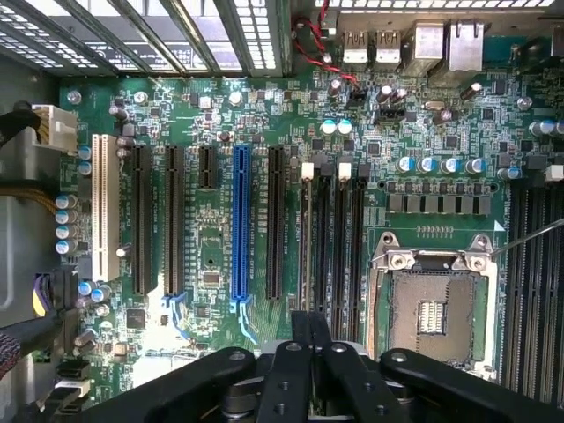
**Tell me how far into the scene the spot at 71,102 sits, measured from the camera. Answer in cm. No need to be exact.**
21 cm.

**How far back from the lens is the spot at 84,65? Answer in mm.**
195 mm.

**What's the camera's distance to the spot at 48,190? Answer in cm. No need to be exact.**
21 cm.

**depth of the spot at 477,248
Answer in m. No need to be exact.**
0.21 m.

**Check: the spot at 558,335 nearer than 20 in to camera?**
Yes.

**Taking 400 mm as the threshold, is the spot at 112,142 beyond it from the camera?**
No.

